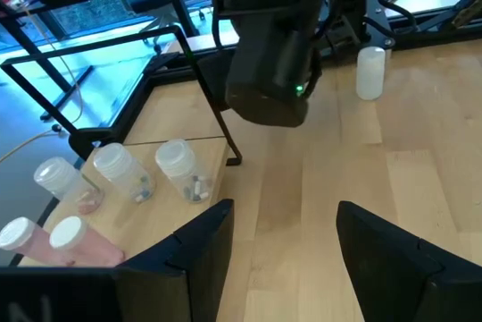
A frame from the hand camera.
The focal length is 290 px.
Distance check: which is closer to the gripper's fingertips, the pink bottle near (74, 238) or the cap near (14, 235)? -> the pink bottle
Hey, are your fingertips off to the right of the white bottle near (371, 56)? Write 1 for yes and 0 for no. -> 0
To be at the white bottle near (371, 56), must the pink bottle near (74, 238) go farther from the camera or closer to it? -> farther
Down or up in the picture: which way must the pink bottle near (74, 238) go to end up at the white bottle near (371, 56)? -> up
